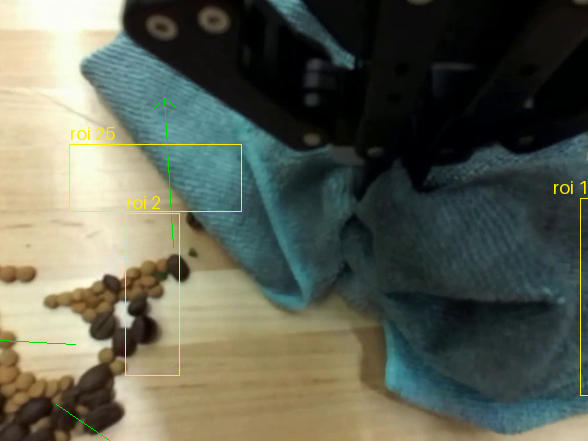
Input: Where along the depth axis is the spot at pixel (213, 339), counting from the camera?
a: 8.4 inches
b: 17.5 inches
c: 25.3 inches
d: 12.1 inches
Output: a: 8.4 inches
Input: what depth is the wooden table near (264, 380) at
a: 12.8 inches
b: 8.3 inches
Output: b: 8.3 inches
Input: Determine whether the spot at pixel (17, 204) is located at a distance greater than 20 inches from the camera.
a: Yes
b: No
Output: b: No
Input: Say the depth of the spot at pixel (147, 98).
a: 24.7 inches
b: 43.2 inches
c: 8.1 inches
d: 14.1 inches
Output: c: 8.1 inches
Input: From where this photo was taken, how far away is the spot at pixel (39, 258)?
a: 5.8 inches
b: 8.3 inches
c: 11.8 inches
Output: b: 8.3 inches
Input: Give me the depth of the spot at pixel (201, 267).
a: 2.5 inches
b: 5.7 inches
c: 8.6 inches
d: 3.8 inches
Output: c: 8.6 inches
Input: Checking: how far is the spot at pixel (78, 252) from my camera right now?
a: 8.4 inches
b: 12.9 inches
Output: a: 8.4 inches
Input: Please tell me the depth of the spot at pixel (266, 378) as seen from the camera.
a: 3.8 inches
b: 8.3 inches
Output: b: 8.3 inches
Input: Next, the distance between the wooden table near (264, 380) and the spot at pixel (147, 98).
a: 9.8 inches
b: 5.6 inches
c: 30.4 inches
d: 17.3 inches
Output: b: 5.6 inches
